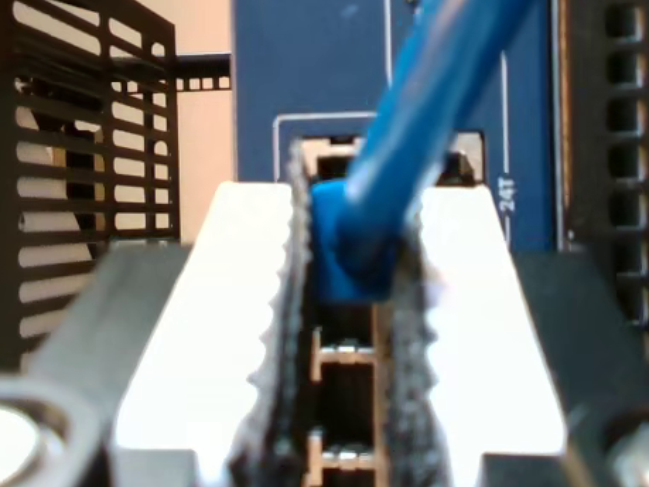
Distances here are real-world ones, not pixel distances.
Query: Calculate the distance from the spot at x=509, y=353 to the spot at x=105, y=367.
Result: 3.5 centimeters
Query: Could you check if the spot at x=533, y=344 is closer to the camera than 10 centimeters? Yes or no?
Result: Yes
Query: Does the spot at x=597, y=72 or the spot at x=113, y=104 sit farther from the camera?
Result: The spot at x=113, y=104
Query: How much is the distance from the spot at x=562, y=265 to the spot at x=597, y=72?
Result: 2.9 centimeters
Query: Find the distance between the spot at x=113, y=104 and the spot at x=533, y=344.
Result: 43.6 centimeters
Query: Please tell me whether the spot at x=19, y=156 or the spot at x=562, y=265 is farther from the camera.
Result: The spot at x=19, y=156
